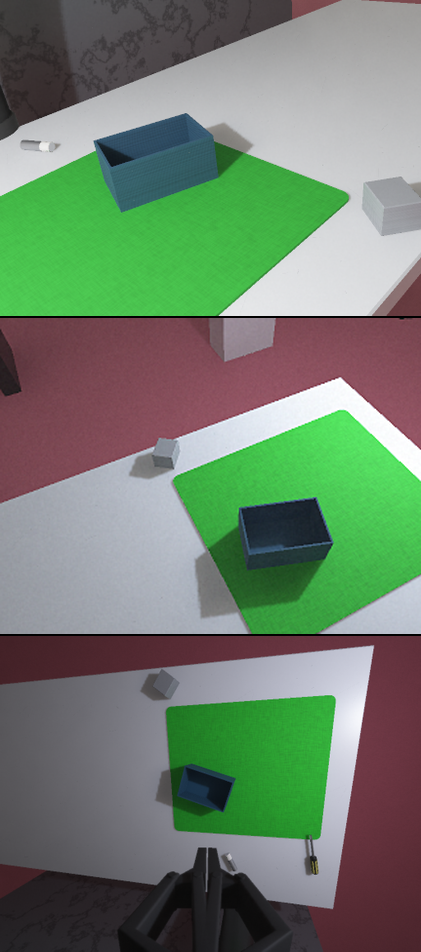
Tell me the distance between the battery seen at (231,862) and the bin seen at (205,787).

~21.0 cm

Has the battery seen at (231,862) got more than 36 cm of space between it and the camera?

Yes

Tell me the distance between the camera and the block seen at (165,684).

~42.8 cm

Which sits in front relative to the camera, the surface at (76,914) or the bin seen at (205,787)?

The bin seen at (205,787)

